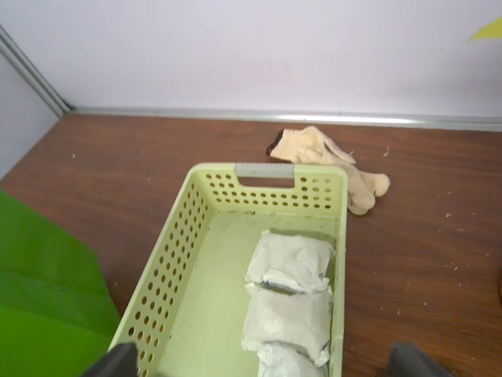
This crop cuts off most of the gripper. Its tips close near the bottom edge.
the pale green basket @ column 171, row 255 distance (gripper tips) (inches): 10.4
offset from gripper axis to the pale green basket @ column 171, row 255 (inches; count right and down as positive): -3.9, 4.7
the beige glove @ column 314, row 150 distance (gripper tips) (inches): 15.6
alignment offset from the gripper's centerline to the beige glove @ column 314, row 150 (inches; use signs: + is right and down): 4.1, 1.5
